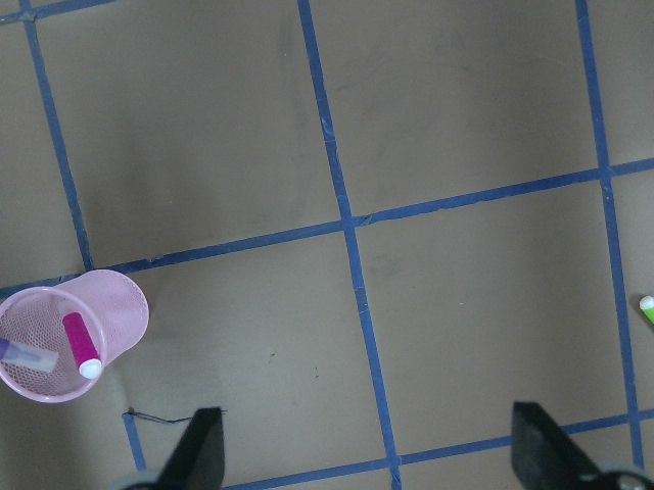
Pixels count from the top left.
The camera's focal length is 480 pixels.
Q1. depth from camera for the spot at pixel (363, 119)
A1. The spot at pixel (363, 119) is at a depth of 42.9 cm.

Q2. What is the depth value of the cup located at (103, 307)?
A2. The camera is separated from the cup located at (103, 307) by 37.2 cm.

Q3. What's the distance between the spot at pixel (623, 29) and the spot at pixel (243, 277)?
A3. The straight-line distance between the spot at pixel (623, 29) and the spot at pixel (243, 277) is 40.7 cm.

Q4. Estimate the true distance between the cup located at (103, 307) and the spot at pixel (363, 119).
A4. The distance of the cup located at (103, 307) from the spot at pixel (363, 119) is about 26.9 cm.

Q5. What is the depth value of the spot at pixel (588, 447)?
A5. From the viewpoint of this photo, the spot at pixel (588, 447) is 46.4 cm away.

